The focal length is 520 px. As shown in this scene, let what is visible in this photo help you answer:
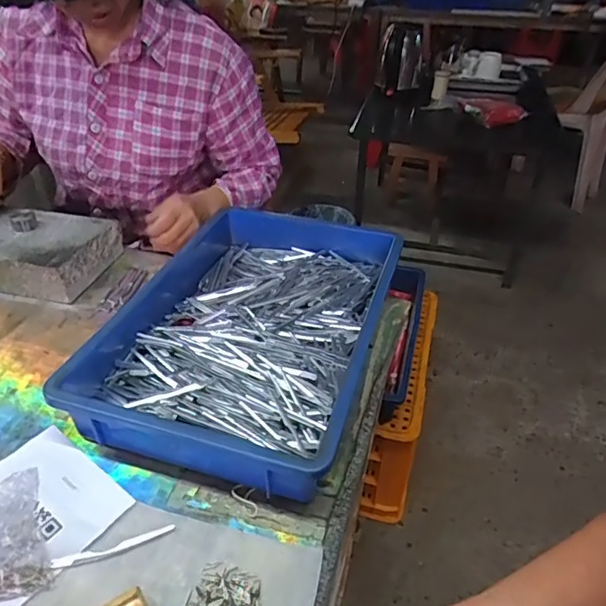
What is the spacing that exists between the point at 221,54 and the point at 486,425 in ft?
3.130

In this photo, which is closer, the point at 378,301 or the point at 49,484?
the point at 49,484

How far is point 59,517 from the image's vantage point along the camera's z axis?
470mm

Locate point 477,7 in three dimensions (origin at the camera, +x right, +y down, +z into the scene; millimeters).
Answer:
(582, -981, 1732)

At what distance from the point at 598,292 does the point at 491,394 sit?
562mm

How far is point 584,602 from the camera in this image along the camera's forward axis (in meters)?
0.314

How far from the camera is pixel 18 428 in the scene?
0.547 m

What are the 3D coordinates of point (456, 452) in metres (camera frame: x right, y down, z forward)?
(0.342, 0.333, 1.163)

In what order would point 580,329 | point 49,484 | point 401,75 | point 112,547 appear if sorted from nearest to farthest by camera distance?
point 112,547 → point 49,484 → point 580,329 → point 401,75

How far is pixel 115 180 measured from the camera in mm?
853

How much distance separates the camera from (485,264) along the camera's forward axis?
163.5 centimetres

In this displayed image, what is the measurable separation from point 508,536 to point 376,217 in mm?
1307

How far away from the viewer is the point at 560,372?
1.299 meters

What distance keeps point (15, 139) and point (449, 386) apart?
41.85 inches

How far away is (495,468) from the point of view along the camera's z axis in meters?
1.133

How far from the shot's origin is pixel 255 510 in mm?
483

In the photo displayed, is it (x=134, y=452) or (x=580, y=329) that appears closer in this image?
(x=134, y=452)

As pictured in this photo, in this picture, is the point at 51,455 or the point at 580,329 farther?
the point at 580,329

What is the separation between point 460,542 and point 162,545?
744mm

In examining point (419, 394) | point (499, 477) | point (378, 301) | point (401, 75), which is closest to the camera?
point (378, 301)

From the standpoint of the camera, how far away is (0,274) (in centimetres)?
71.7

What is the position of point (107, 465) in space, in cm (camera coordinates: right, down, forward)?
(-19.4, 16.1, 51.7)

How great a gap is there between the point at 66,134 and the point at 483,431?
3.406 feet
